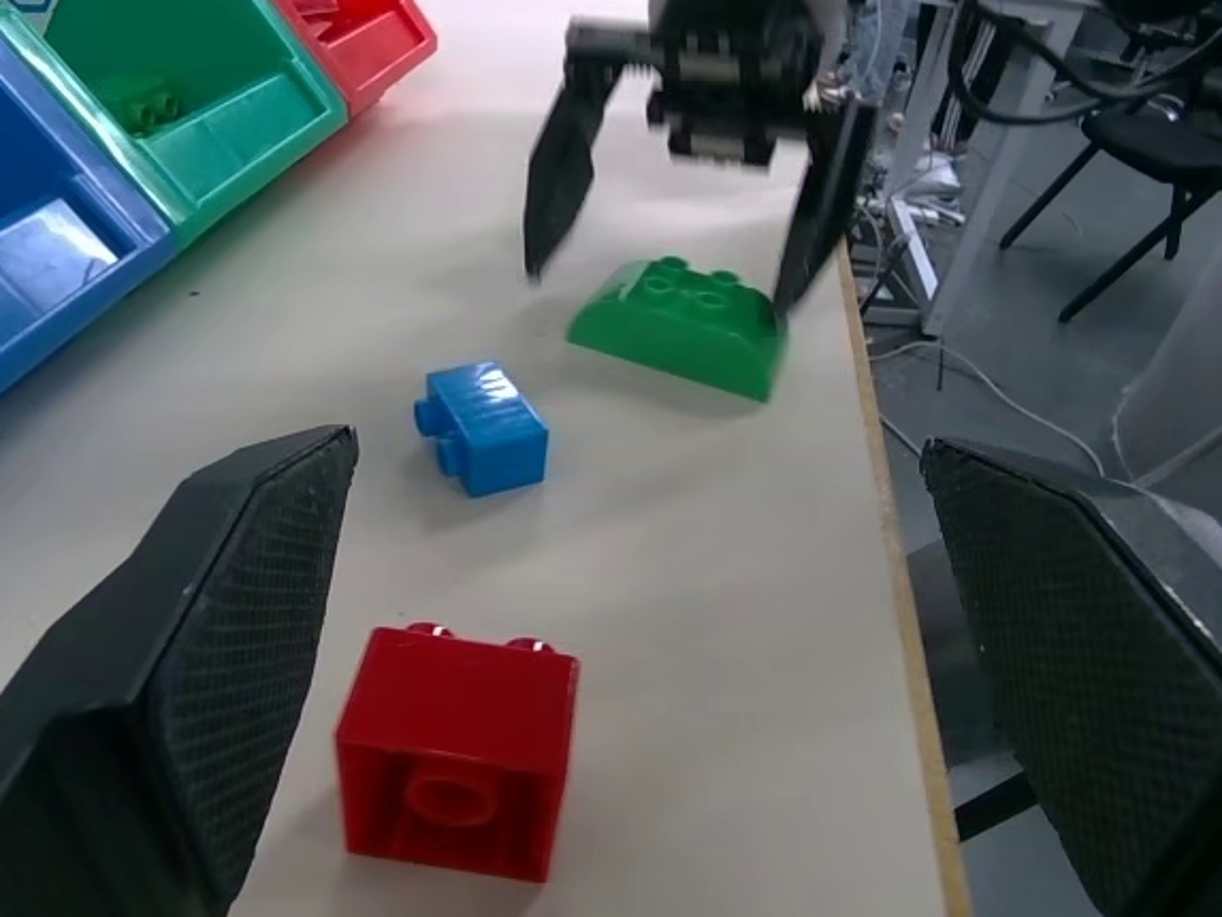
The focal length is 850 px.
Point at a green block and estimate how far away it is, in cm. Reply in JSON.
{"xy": [704, 329], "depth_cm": 23.7}
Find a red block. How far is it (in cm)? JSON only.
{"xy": [453, 730], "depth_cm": 11.4}
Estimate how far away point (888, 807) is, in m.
0.14
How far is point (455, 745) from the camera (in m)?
0.11
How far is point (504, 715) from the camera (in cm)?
11.6
